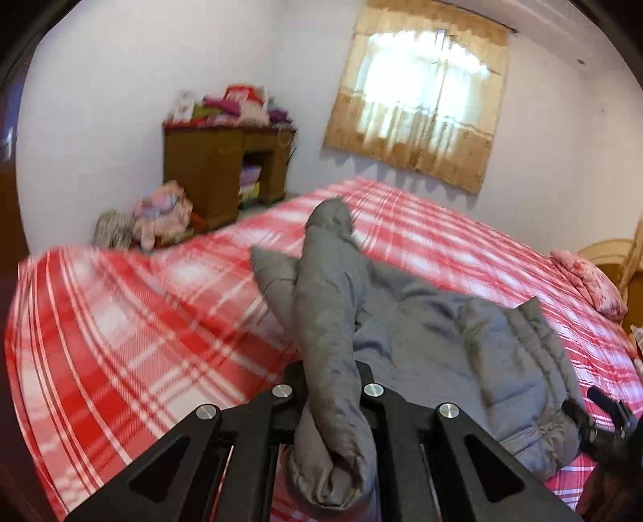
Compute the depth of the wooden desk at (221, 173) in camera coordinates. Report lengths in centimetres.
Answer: 147.3
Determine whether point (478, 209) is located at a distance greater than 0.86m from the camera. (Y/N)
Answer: Y
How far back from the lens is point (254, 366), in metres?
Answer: 0.234
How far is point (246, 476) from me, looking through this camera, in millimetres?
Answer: 41
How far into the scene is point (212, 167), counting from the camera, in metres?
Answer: 1.377
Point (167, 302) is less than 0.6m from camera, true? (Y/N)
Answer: Y
